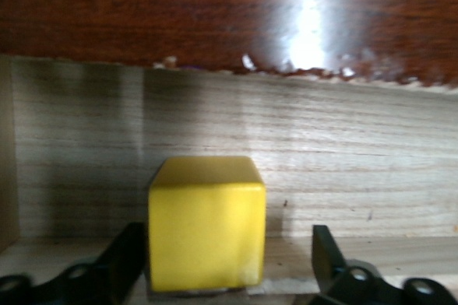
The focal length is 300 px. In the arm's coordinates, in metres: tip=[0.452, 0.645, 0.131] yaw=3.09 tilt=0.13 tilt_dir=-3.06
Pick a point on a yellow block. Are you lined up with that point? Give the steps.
Yellow block: pixel (206, 223)
Where the gripper would land: (231, 233)
Error right in the picture ≈ -0.012 m
Error up in the picture ≈ 0.022 m
Picture right, in the arm's axes = (cos(yaw), sin(yaw)) = (cos(3.09), sin(3.09)) = (-0.999, 0.052)
Picture up, in the arm's axes = (-sin(yaw), cos(yaw)) = (-0.052, -0.999)
Move = error right × picture right + error up × picture up = -0.012 × (-0.999, 0.052) + 0.022 × (-0.052, -0.999) = (0.011, -0.023) m
Target = tip + move = (0.452, 0.645) + (0.011, -0.023) = (0.463, 0.622) m
Distance to move = √(0.011² + (-0.023)²) = 0.025 m
Lined up (within 0.02 m)? 0.025 ≥ 0.02, so no
